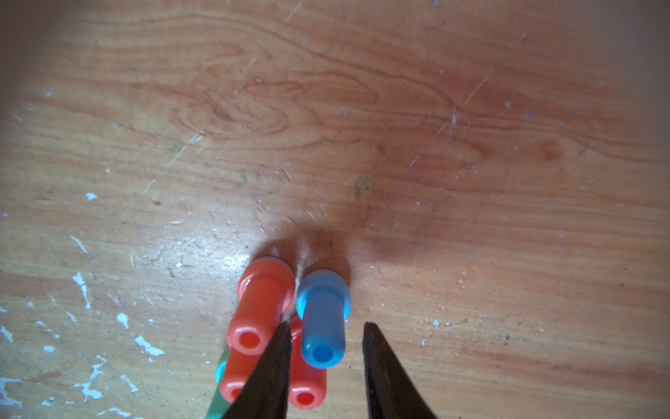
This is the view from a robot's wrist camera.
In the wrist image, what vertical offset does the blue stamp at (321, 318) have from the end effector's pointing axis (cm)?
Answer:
Up: 0.8 cm.
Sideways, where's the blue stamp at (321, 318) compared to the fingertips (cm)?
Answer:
Left: 0.3 cm.
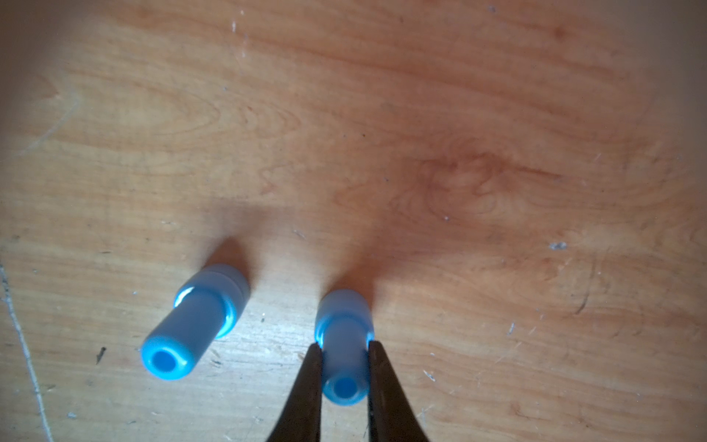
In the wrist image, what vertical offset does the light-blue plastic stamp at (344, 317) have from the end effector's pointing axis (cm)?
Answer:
Up: 0.9 cm.
